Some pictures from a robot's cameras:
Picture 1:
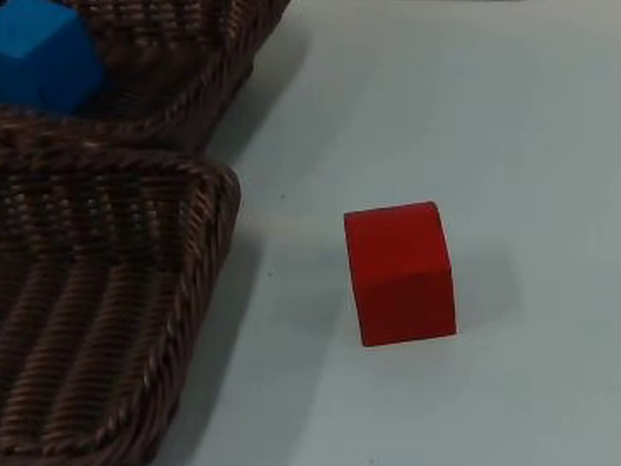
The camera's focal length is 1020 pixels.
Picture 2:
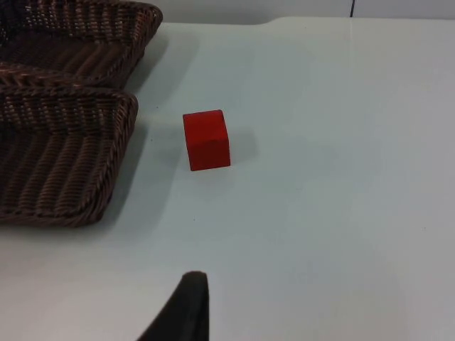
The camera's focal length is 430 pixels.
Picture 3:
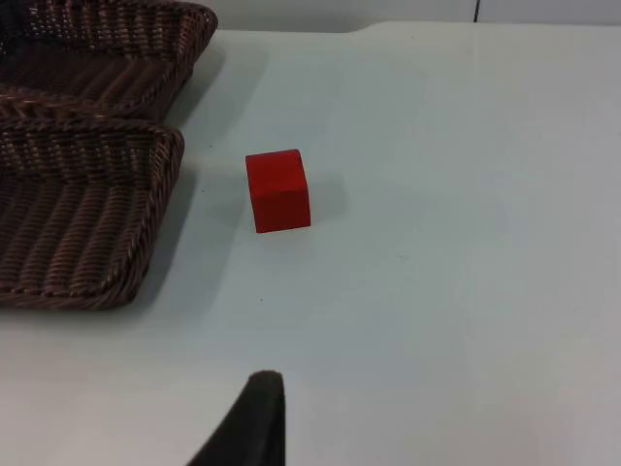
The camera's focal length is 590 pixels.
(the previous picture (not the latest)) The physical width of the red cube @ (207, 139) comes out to 4.6 cm.
